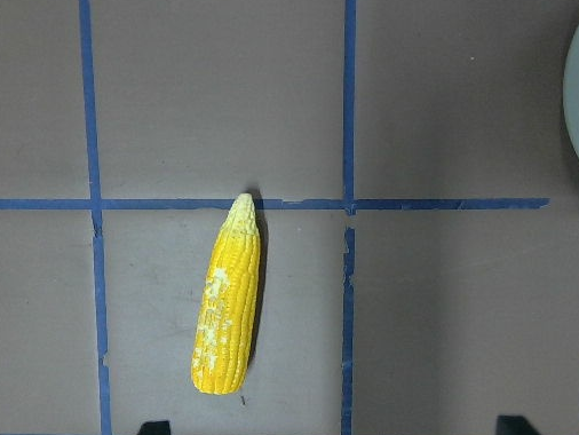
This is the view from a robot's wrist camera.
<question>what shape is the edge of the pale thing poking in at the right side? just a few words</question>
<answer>curved, like an arc</answer>
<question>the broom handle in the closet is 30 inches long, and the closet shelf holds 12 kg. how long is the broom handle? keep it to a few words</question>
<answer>30 inches</answer>
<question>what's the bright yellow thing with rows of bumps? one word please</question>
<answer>corn</answer>
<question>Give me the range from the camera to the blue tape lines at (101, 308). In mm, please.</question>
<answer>Looks like 513 millimeters.</answer>
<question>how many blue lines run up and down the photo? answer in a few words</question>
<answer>two lines</answer>
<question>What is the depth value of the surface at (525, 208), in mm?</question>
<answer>494 millimeters, roughly.</answer>
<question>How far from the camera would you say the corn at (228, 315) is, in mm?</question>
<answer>Looks like 464 millimeters.</answer>
